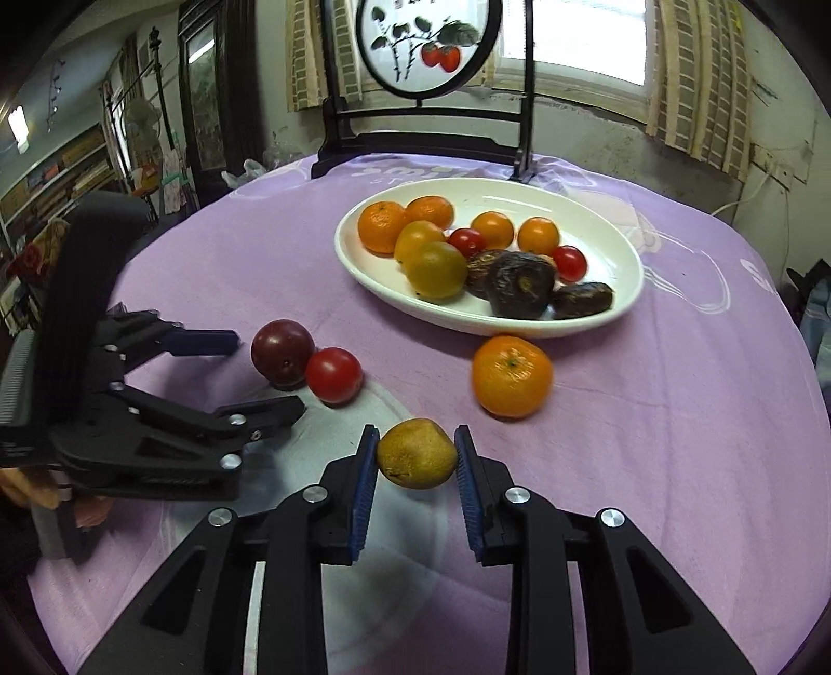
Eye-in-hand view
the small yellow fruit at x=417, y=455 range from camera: 10 cm.
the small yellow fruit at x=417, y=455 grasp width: 3 cm.
